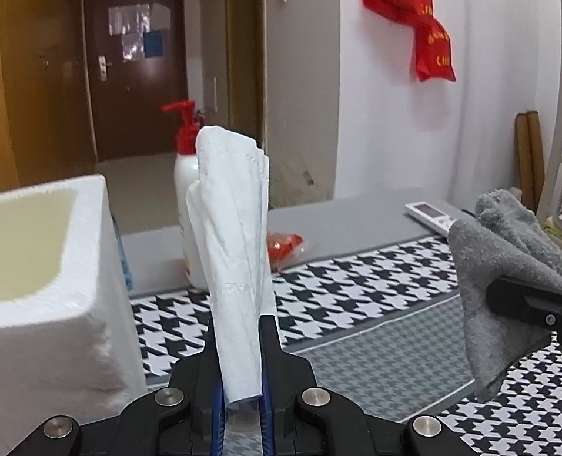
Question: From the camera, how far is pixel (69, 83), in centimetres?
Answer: ~219.2 cm

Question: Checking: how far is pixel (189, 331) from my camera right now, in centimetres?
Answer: ~33.1 cm

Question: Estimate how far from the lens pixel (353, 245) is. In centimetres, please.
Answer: ~49.1 cm

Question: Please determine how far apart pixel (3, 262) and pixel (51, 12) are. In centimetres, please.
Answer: ~222.8 cm

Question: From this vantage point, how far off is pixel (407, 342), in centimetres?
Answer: ~32.2 cm

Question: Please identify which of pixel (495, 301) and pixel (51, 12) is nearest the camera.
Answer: Pixel (495, 301)

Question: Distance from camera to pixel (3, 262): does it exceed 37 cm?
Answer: No

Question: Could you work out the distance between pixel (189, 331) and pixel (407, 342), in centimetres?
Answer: ~21.1 cm

